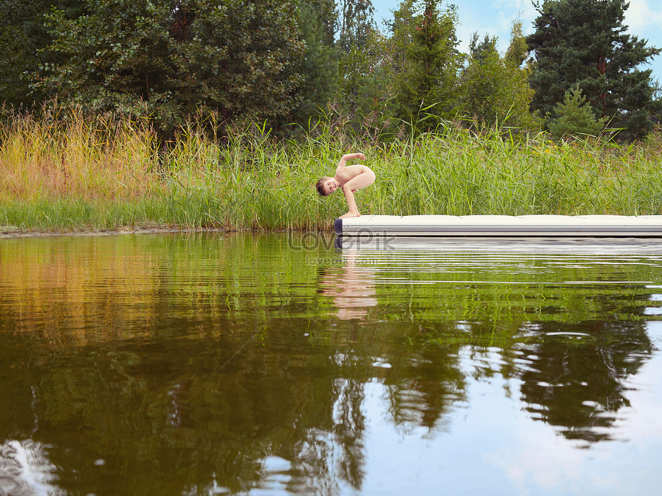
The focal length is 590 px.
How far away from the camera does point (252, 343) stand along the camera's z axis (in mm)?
1776

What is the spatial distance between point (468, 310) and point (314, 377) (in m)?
0.98

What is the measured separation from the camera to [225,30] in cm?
1638

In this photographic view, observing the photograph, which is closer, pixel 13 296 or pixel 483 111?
pixel 13 296

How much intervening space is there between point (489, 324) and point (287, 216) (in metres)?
5.81

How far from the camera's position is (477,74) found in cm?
2271

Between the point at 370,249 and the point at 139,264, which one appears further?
the point at 370,249

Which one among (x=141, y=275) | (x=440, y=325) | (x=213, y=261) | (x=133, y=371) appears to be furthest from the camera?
(x=213, y=261)

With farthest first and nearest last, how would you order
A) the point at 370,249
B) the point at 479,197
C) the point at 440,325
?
the point at 479,197
the point at 370,249
the point at 440,325

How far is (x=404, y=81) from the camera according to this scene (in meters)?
21.0

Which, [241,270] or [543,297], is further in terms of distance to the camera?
[241,270]

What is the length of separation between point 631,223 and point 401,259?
269 centimetres

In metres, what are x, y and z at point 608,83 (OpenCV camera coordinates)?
(14.43, -8.57, 30.55)

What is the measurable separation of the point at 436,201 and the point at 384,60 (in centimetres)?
2501

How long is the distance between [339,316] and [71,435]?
115cm

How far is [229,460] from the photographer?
1040 mm

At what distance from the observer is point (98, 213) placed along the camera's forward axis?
7717 mm

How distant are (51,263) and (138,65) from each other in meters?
14.4

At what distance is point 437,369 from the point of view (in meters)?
1.50

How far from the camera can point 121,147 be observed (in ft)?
31.0

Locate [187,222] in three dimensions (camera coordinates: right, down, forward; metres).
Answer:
(-1.94, -0.35, 8.01)

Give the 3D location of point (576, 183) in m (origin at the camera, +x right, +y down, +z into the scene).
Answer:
(2.96, -0.77, 7.09)

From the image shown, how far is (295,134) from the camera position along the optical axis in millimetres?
20213
